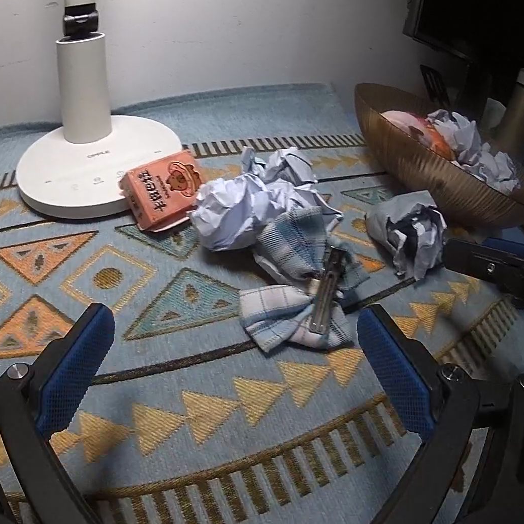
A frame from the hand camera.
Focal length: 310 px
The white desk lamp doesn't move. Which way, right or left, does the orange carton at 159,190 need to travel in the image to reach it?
left

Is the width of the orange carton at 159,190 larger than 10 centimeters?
no

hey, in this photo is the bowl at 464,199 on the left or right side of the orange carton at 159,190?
right

